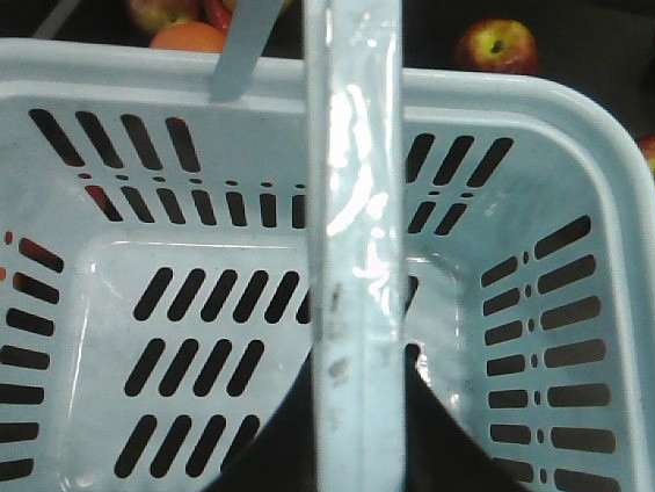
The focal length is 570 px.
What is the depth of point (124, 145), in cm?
24.9
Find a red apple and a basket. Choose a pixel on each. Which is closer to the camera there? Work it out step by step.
Red apple: at (495, 45), depth ≈ 46.7 cm
Basket: at (155, 325), depth ≈ 32.8 cm
Comparison: 32.8 < 46.7
Closer to the camera: basket
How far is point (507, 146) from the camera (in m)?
0.239
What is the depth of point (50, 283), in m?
0.308
